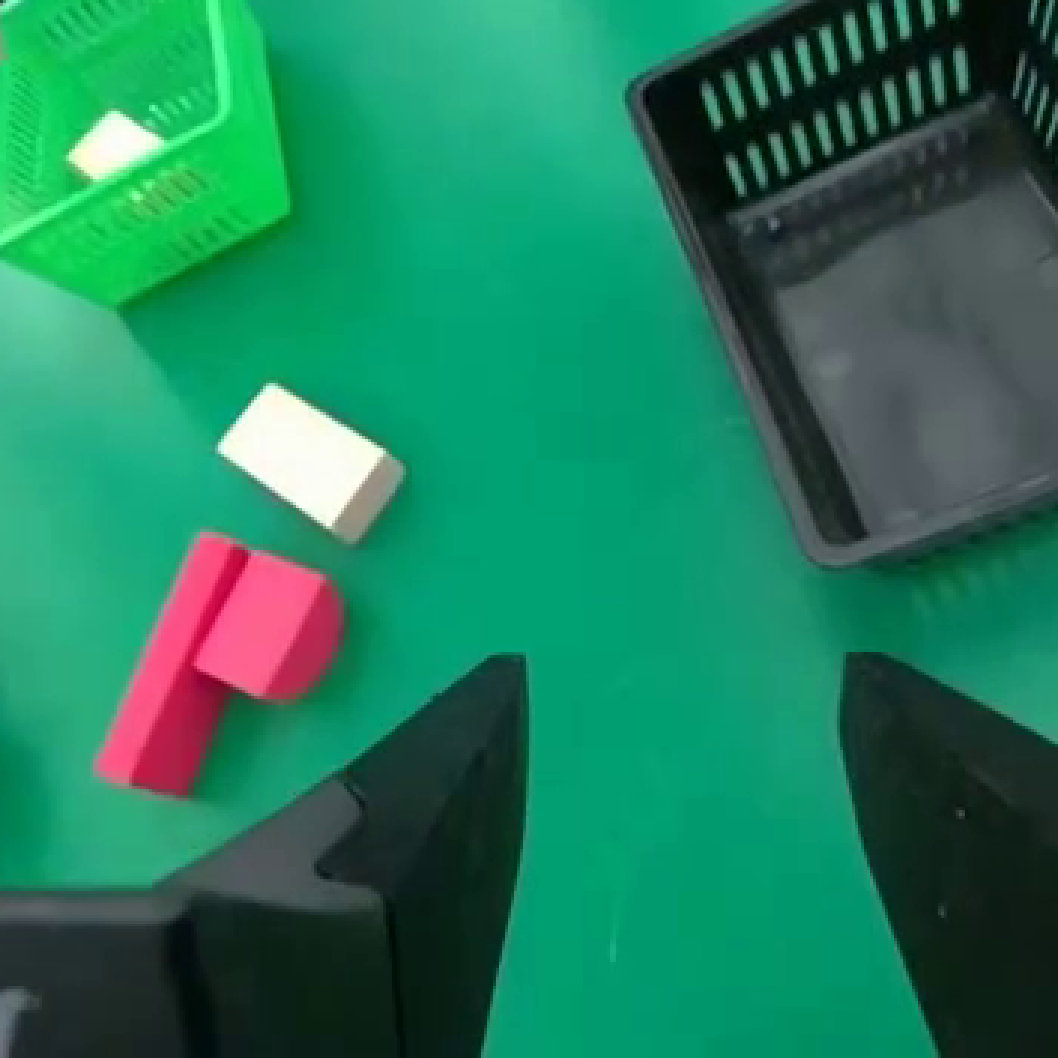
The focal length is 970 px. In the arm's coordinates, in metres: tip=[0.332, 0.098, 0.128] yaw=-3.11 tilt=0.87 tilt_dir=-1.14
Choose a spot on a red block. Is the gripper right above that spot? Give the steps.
Red block: at (213, 656)
Where the gripper would land: (876, 827)
Gap right in the picture ≈ -0.175 m
Gap up in the picture ≈ 0.052 m
Picture right, in the arm's axes = (cos(yaw), sin(yaw)) = (cos(-3.11), sin(-3.11)) = (-1.000, -0.032)
Picture up, in the arm's axes = (-sin(yaw), cos(yaw)) = (0.032, -1.000)
Move = gap right × picture right + gap up × picture up = -0.175 × (-1.000, -0.032) + 0.052 × (0.032, -1.000) = (0.177, -0.046) m
Goal = tip + move = (0.332, 0.098) + (0.177, -0.046) = (0.509, 0.052) m
Length of the move = √(0.177² + (-0.046)²) = 0.183 m
Lined up (within 0.02 m)? 0.183 ≥ 0.02, so no
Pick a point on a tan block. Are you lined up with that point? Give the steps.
Tan block: at (312, 458)
Where the gripper would land: (876, 827)
Gap right in the picture ≈ -0.155 m
Gap up in the picture ≈ 0.115 m
Picture right, in the arm's axes = (cos(yaw), sin(yaw)) = (cos(-3.11), sin(-3.11)) = (-1.000, -0.032)
Picture up, in the arm's axes = (-sin(yaw), cos(yaw)) = (0.032, -1.000)
Move = gap right × picture right + gap up × picture up = -0.155 × (-1.000, -0.032) + 0.115 × (0.032, -1.000) = (0.159, -0.110) m
Goal = tip + move = (0.332, 0.098) + (0.159, -0.110) = (0.491, -0.012) m
Length of the move = √(0.159² + (-0.110)²) = 0.193 m
Lined up (within 0.02 m)? 0.193 ≥ 0.02, so no
